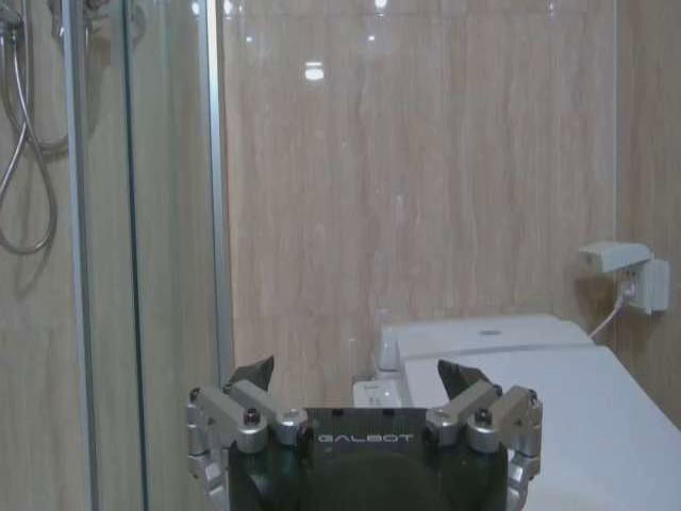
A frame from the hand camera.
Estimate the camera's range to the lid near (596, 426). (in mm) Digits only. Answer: 523
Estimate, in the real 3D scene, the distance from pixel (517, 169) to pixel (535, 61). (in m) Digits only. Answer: 0.234
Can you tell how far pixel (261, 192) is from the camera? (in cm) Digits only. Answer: 90.8
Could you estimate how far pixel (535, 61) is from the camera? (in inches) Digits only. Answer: 37.2
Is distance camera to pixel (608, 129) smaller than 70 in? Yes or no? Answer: yes
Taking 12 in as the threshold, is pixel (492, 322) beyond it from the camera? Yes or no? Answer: yes
